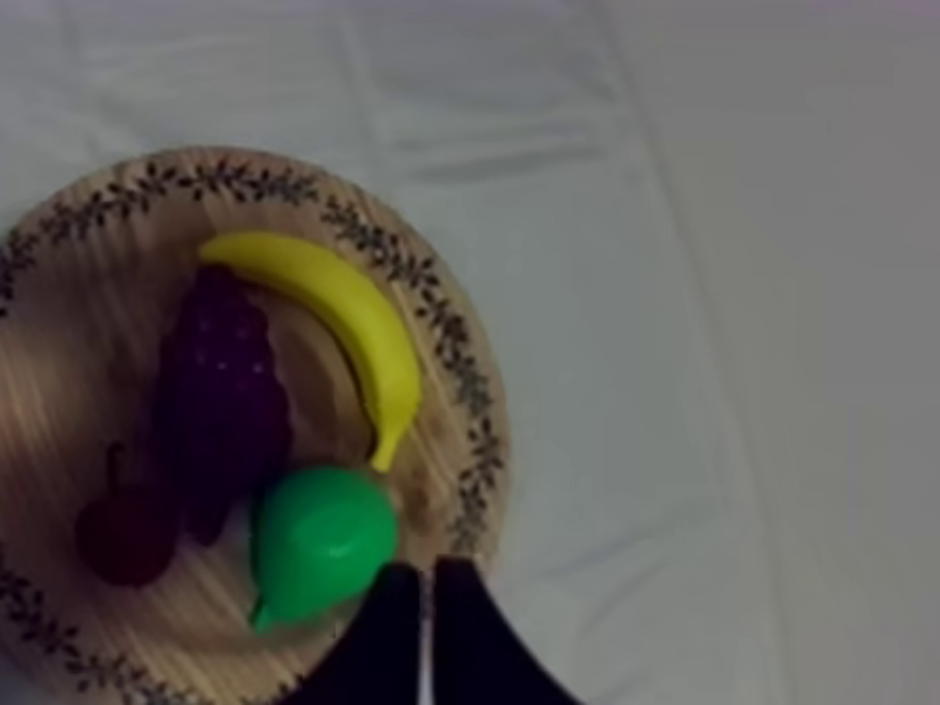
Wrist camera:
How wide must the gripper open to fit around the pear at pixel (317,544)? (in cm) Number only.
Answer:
6.7
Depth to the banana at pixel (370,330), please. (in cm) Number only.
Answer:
39.5
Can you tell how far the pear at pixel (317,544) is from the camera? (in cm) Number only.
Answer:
35.6
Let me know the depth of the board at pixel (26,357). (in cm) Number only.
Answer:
35.0
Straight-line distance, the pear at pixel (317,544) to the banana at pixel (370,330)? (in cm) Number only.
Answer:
10.7
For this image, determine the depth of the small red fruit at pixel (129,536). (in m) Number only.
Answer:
0.329
